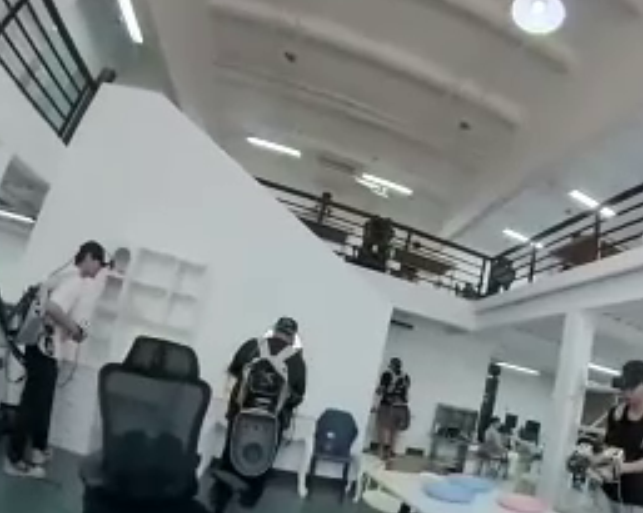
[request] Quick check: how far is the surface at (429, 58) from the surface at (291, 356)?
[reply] 17.3 feet
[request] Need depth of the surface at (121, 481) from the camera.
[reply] 4.8 feet
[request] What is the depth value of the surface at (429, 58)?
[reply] 19.4 feet
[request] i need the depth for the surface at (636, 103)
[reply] 11.5 feet
